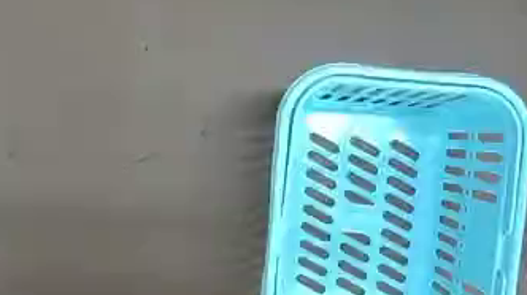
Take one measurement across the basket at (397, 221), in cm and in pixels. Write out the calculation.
True span ~ 19.5 cm
Opposite edges: (270, 230), (520, 252)
Apparent span = sqrt((520 - 270)**2 + (252 - 230)**2) = 251 px
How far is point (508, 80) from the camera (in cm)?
62.0
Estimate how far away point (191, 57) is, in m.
0.616
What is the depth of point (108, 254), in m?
0.628
